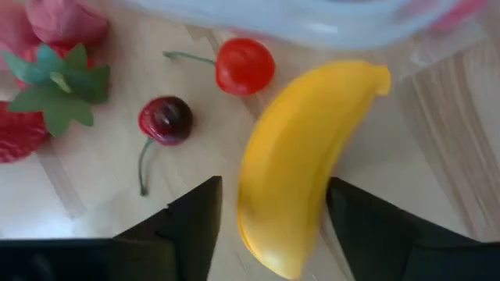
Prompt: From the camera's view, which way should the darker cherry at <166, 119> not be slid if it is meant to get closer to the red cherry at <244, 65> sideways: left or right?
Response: left

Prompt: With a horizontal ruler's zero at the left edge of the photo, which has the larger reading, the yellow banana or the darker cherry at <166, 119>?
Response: the yellow banana

